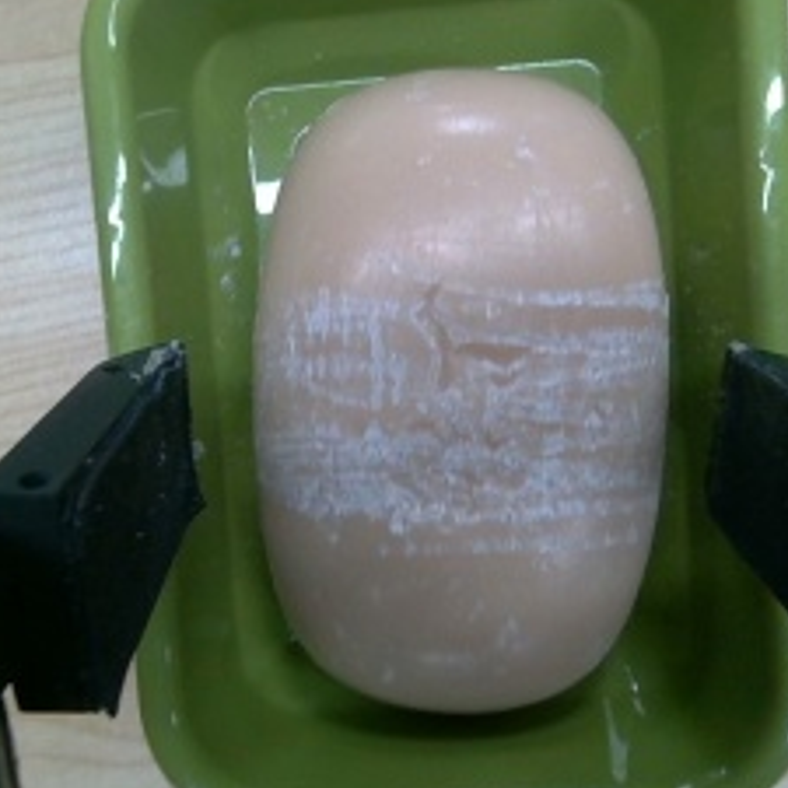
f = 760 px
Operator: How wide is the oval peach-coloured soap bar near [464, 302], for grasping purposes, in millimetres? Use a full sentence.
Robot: The estimated width of the oval peach-coloured soap bar near [464, 302] is 47 mm.
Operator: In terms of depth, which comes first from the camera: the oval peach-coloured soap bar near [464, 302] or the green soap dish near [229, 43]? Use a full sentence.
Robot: In this photo, of the oval peach-coloured soap bar near [464, 302] and the green soap dish near [229, 43], the one closer to the camera is the oval peach-coloured soap bar.
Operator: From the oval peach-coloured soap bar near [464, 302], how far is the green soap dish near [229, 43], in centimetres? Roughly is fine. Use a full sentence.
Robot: The Euclidean distance from the oval peach-coloured soap bar near [464, 302] to the green soap dish near [229, 43] measures 7 cm.
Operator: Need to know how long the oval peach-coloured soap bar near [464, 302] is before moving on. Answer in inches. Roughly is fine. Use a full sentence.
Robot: Along its longest axis, the oval peach-coloured soap bar near [464, 302] measures 3 in.
